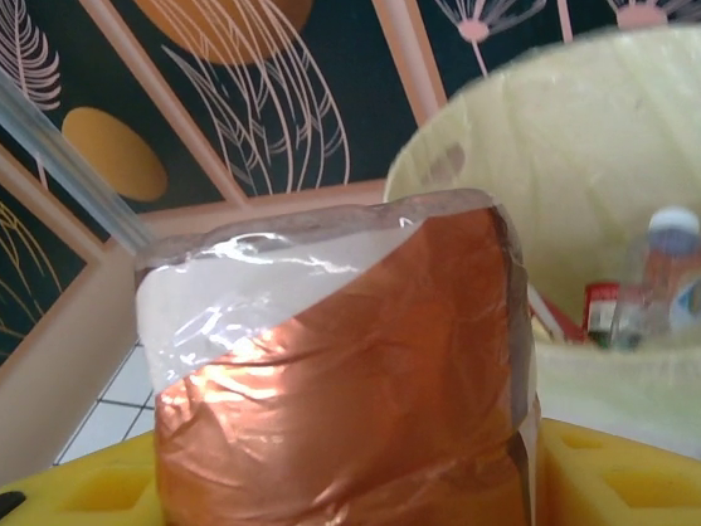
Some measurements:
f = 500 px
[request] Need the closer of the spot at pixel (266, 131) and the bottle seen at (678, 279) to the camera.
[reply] the bottle seen at (678, 279)
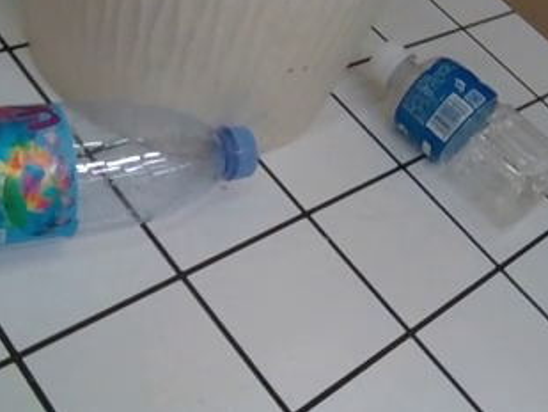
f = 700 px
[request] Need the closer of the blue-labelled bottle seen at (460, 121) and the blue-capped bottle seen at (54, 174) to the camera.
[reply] the blue-capped bottle
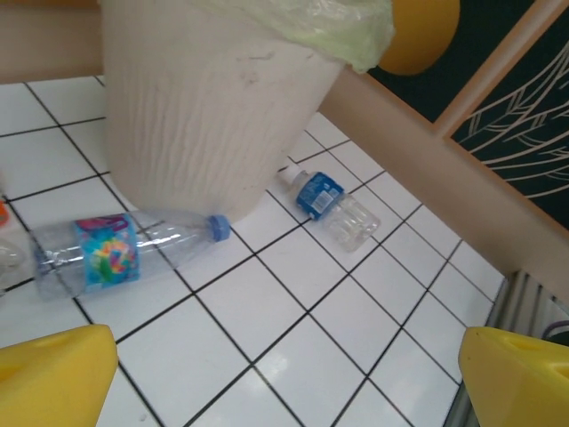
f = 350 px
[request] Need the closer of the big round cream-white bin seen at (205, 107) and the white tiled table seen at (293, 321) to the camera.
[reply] the big round cream-white bin
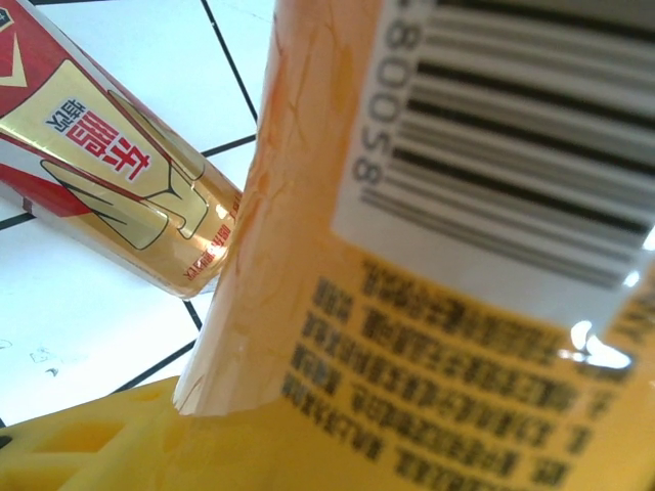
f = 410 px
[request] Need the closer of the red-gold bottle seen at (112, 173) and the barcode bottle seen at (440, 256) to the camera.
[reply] the barcode bottle
